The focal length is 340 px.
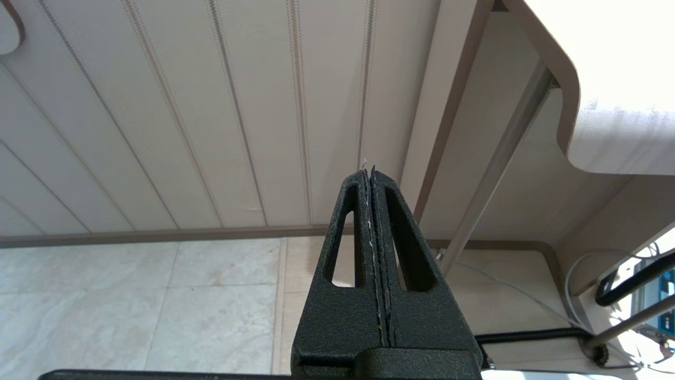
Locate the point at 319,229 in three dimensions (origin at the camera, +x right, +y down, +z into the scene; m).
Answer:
(-0.045, 0.096, 1.033)

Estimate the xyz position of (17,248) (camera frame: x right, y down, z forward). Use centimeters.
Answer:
(-97.5, 15.5, 105.6)

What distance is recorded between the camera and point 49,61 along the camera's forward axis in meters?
0.61

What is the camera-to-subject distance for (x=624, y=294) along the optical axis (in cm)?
81.9

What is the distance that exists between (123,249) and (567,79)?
115.5 centimetres

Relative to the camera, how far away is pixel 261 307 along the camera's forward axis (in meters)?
0.90

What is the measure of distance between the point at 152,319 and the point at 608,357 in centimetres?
114.5

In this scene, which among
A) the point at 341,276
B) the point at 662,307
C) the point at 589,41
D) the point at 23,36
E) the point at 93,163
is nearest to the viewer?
the point at 589,41

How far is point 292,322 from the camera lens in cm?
88.5

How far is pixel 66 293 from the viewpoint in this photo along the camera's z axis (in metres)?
0.96

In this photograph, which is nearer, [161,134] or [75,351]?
[161,134]

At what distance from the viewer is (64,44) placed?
23.20 inches

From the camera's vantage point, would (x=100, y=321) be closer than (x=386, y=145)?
No

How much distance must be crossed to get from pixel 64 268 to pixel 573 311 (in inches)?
56.04

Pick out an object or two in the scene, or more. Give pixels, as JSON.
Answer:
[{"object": "metal leg", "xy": [495, 163]}]

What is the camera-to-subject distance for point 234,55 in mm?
611

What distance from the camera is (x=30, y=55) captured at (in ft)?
1.99

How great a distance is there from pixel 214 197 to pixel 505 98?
71.2 cm
